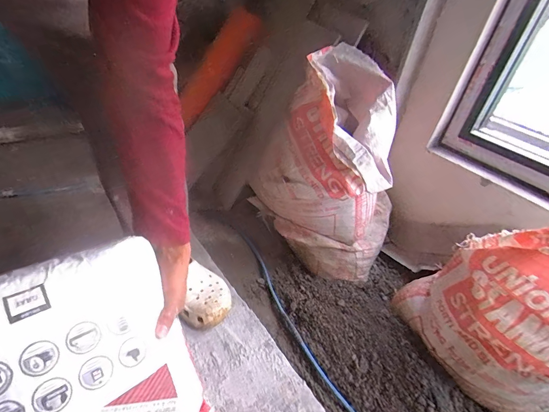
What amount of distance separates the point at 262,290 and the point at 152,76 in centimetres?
56.1

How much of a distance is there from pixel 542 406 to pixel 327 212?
0.516 m

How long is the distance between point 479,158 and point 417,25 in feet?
1.108

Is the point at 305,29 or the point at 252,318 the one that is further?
the point at 305,29

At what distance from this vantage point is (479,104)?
69.9 centimetres

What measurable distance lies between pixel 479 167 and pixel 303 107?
0.437 meters

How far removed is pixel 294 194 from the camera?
0.690 m

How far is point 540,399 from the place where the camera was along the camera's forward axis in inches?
21.19

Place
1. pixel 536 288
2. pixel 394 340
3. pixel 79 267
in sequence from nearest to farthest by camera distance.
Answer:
pixel 79 267 < pixel 536 288 < pixel 394 340

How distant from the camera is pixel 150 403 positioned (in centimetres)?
38.0

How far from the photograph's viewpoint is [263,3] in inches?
37.55

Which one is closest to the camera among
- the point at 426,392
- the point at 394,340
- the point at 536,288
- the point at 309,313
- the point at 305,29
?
the point at 536,288

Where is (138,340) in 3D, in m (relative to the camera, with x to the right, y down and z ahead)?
(-0.171, 0.168, 0.393)

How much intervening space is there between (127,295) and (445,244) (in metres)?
0.755

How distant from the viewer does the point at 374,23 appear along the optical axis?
0.743 meters

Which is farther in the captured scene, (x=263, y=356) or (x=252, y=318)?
(x=252, y=318)

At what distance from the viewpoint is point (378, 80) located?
28.40 inches

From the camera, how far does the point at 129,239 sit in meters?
0.428

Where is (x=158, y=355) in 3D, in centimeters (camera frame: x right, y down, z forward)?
(-15.2, 19.6, 41.0)

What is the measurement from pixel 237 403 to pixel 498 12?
33.44 inches

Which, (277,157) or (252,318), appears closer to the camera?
(252,318)

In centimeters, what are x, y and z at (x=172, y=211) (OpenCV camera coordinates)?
(-14.6, 0.9, 44.9)

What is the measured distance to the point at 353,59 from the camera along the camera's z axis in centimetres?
72.7
